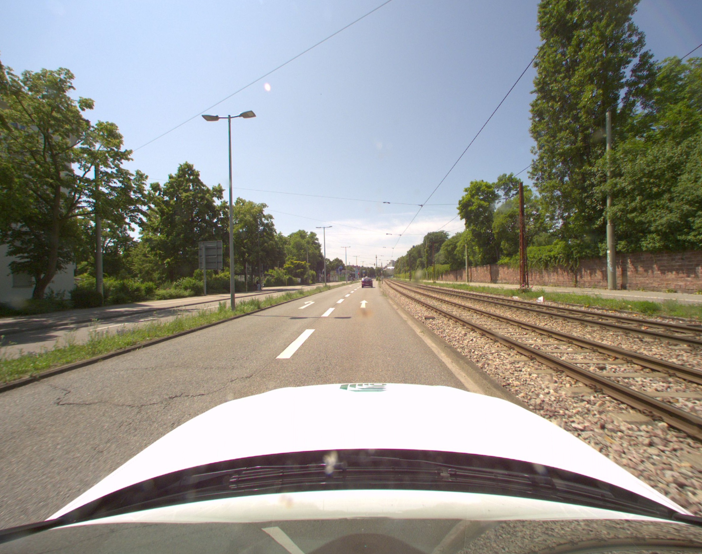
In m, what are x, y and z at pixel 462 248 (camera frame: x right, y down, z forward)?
(17.53, -4.39, 44.30)

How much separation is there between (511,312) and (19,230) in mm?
26415

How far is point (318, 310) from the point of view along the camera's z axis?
13230 millimetres

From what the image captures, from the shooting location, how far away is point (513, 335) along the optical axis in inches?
255

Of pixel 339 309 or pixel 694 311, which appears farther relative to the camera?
pixel 339 309

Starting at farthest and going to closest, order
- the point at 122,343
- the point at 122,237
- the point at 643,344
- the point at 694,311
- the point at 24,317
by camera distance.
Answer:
the point at 122,237 > the point at 24,317 > the point at 694,311 > the point at 122,343 > the point at 643,344

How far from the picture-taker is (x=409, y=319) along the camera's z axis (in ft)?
32.3

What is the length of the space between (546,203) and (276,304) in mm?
20061

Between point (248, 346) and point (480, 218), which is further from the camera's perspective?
point (480, 218)

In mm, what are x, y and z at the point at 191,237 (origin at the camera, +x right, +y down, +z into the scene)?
(-20799, -5067, 38027)

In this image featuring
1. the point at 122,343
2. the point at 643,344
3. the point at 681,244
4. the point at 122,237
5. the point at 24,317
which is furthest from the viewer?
the point at 122,237

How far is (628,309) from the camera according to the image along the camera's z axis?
9501 millimetres

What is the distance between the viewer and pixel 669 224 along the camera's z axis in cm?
1272

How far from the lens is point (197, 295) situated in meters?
30.8

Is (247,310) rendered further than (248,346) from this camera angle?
Yes

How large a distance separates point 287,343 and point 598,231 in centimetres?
2188

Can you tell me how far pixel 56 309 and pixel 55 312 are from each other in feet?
7.79

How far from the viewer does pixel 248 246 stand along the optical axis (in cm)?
4632

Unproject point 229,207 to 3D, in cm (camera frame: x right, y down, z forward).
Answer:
(-523, -298, 1252)

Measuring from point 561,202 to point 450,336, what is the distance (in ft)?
62.1

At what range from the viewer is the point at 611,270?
53.0ft

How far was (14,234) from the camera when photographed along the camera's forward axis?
1665 cm

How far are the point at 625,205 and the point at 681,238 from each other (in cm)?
327
